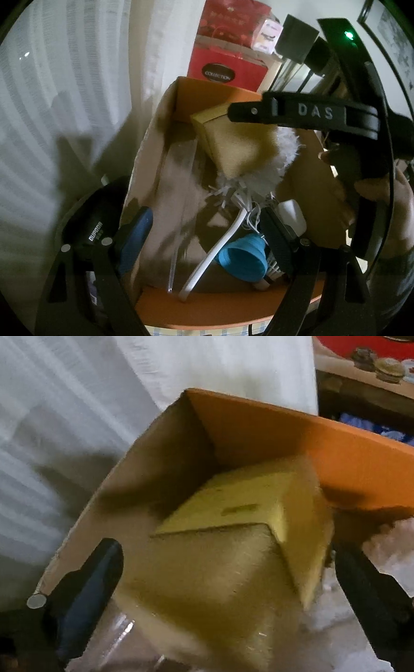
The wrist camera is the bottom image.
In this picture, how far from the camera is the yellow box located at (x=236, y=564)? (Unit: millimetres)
111mm.

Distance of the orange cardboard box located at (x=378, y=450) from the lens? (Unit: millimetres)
Maybe 125mm.

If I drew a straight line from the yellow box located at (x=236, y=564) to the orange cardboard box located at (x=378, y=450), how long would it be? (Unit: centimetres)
It comes to 8.9cm.

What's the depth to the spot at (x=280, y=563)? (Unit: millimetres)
That's 119mm.

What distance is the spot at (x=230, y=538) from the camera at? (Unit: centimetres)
Depth: 12.3cm.

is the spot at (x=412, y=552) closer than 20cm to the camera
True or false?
True.

